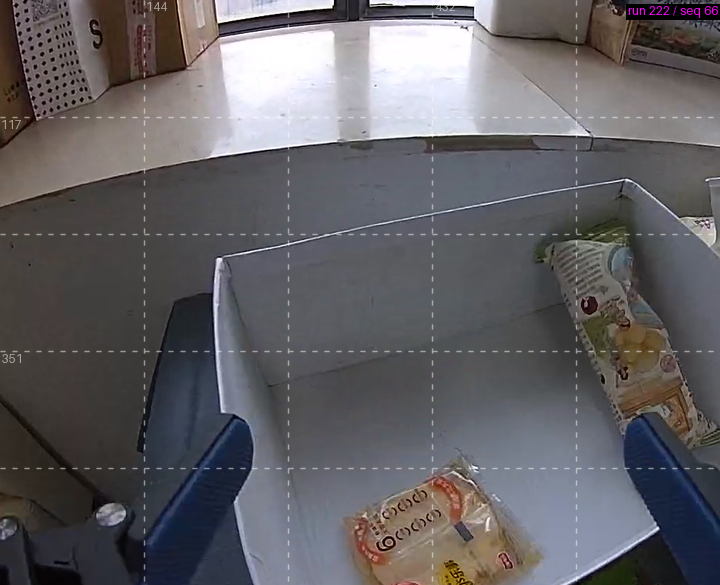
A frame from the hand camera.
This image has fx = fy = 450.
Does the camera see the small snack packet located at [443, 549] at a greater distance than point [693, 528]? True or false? True
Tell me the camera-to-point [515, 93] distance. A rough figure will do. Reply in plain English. It's about 0.39 m away.
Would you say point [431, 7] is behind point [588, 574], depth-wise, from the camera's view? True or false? True
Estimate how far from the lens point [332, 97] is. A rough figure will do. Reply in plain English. Depth: 0.39 m.
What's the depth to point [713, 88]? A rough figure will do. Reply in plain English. Roughly 0.48 m from the viewpoint.
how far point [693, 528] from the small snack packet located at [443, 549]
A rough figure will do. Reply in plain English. approx 0.17 m
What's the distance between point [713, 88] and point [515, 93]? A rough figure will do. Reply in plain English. Roughly 0.41 m in a straight line.
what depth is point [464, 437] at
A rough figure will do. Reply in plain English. About 0.28 m from the camera.
